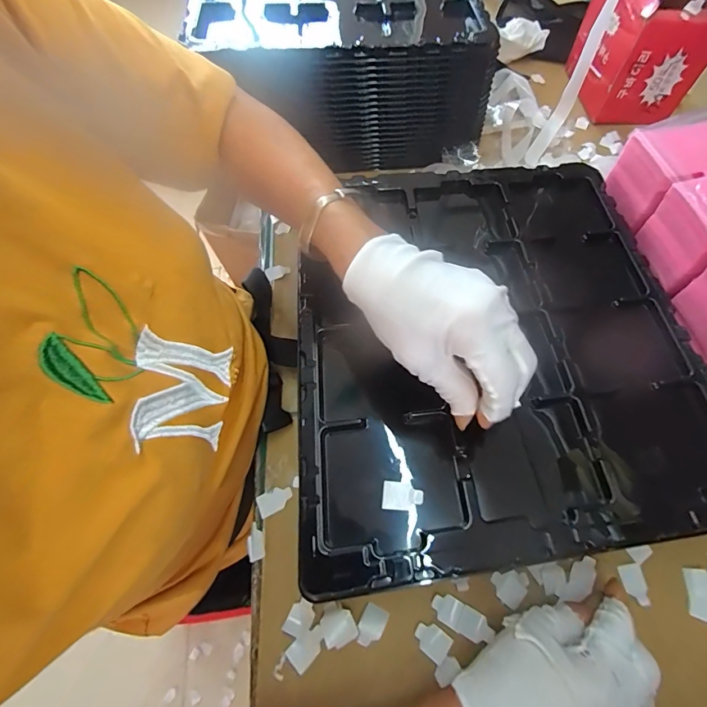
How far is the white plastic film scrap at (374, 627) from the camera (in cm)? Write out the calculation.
Edges: (379, 606), (361, 646)
Real size ≈ 3.1 cm
Size in pixels = √((379 − 361)² + (646 − 606)²) = 44 px
Focal length ≈ 390 px
Depth = focal length × real size / size in pixels = 390 × 3.1 / 44 = 27.5 cm
